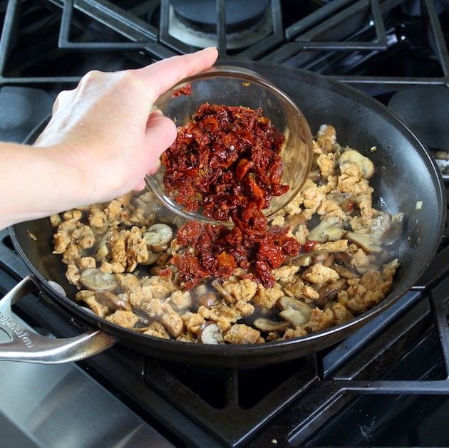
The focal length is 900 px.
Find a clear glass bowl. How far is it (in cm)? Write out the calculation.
Pixel: (246, 97)
Edge pixels: (160, 97), (311, 152)
Apparent size = sqrt((311 - 160)^2 + (152 - 97)^2) = 161 px
Physical size ≈ 10.0 cm
Depth = focal length * physical size / apparent size = 900 * 10.0 / 161 = 55.9 cm
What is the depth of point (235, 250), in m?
0.53
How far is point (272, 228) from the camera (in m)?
0.56
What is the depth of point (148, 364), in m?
0.50
